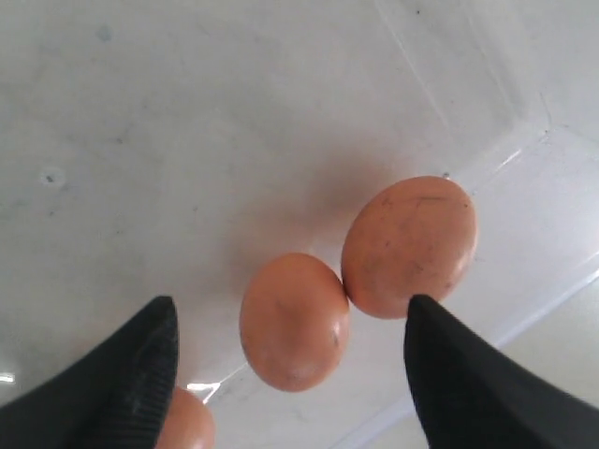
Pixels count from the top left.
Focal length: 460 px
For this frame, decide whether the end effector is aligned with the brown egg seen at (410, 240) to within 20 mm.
no
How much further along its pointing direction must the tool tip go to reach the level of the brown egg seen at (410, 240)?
roughly 0.033 m
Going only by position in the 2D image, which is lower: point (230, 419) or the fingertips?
point (230, 419)
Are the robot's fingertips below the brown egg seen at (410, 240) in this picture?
yes
